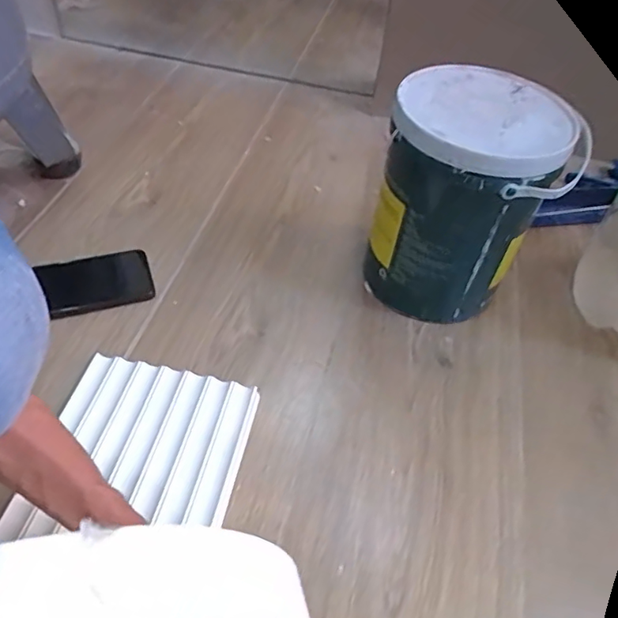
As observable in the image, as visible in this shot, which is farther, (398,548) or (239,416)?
(239,416)

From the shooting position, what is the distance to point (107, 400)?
22.02 inches

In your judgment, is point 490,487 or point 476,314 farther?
point 476,314

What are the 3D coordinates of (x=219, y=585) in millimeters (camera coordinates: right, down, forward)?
(-39, 120, 238)

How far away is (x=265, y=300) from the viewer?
67.7cm

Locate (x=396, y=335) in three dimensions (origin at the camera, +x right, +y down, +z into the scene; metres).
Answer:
(0.102, 0.031, 0.642)

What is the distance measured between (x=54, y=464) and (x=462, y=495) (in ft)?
1.210

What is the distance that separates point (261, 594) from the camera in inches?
10.11

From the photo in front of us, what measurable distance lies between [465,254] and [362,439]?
22.4 cm

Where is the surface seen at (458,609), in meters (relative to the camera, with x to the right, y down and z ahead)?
(0.121, 0.244, 0.444)

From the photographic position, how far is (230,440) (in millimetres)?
533

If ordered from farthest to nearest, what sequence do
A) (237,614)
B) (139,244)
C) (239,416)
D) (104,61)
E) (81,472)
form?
(104,61)
(139,244)
(239,416)
(81,472)
(237,614)

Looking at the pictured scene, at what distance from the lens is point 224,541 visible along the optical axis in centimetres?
25.7

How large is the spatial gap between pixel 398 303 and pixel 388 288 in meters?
0.023

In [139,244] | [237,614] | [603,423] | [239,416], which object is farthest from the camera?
[139,244]

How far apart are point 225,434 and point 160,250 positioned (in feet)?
0.869

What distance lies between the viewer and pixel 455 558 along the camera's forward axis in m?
0.478

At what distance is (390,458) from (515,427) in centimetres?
15.7

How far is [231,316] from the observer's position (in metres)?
0.629

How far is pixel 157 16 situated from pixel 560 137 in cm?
105.0

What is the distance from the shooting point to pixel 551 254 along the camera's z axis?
2.546ft

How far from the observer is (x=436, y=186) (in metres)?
0.552

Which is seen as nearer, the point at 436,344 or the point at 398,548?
the point at 398,548
